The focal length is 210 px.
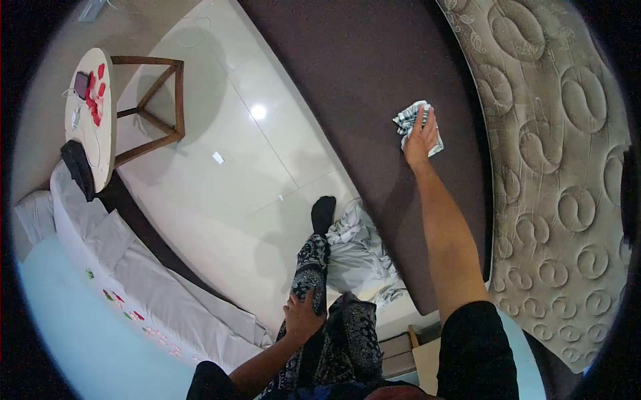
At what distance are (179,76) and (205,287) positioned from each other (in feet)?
4.363

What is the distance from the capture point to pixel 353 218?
2.876 feet

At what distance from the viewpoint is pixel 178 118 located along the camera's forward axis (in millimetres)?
711

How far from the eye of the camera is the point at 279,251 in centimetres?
107.8

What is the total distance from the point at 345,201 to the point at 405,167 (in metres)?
0.422

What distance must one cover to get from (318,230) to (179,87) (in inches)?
38.09

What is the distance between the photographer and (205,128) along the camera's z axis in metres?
0.767

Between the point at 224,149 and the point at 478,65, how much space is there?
97.0 cm

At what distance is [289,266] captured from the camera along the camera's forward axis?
1.142 metres

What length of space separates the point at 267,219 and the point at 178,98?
750 millimetres

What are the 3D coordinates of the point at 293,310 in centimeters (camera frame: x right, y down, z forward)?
(-8.6, 30.7, 49.4)

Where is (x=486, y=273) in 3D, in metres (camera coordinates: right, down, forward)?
(0.874, 0.408, 0.800)

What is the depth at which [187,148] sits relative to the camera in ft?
2.597

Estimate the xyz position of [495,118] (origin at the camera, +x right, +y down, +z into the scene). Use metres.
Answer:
(0.459, -0.215, 0.374)

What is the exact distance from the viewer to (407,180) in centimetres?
55.9

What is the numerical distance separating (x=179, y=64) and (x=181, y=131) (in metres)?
0.334

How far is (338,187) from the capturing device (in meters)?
0.899

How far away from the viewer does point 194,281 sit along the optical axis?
3.682 feet
